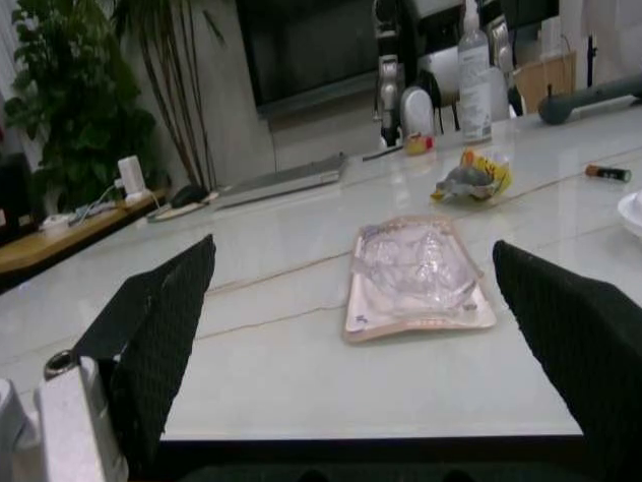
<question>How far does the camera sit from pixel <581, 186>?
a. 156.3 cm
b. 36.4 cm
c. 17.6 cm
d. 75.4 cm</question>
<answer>b.</answer>
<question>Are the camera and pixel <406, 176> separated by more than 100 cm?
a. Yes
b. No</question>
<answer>b.</answer>
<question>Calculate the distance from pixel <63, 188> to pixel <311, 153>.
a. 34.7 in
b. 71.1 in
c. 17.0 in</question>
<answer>b.</answer>
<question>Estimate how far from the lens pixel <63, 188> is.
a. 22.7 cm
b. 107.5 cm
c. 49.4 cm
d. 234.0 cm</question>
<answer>d.</answer>
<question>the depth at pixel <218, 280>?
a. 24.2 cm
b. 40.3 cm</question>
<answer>b.</answer>
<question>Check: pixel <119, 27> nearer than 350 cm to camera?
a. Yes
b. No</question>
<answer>a.</answer>
